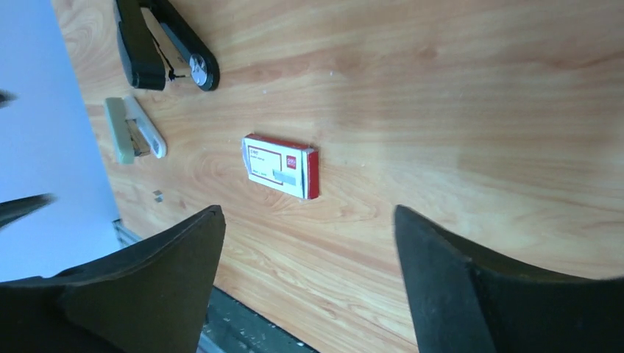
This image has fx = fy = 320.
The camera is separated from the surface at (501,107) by 14.4 centimetres.
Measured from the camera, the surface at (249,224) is 32.6 centimetres away.
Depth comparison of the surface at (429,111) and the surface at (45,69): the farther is the surface at (45,69).
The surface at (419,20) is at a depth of 15.6 centimetres.
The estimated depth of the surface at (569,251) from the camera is 14.3 centimetres.
